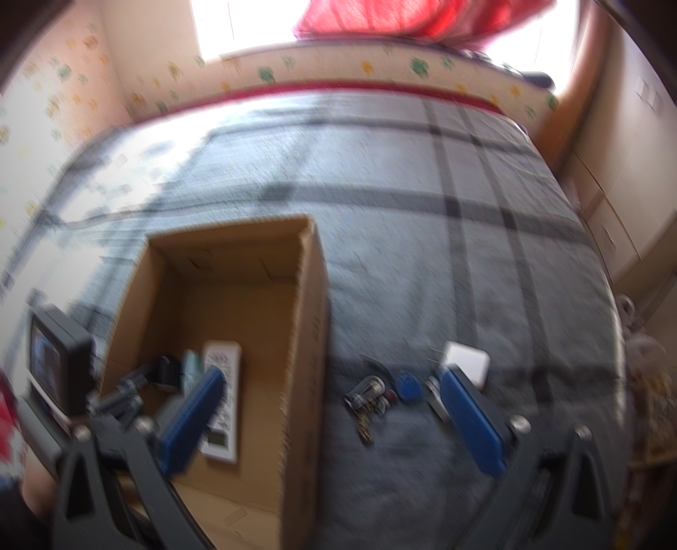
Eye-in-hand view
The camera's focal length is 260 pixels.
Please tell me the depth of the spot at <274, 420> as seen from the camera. 25.3 centimetres
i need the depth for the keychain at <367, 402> 26.0 centimetres
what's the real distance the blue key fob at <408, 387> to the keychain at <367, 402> 4.7 centimetres
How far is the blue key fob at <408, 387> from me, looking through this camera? 26.4 centimetres
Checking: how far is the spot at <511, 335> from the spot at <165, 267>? 45.7 centimetres
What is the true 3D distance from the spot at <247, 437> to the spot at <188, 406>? 20.7 centimetres
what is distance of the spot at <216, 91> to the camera 94.7 centimetres
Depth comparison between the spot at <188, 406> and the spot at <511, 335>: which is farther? The spot at <511, 335>
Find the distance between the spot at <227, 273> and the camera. 31.5 centimetres
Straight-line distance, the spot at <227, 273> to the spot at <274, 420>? 18.8 centimetres
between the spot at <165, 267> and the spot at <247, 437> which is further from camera The spot at <165, 267>
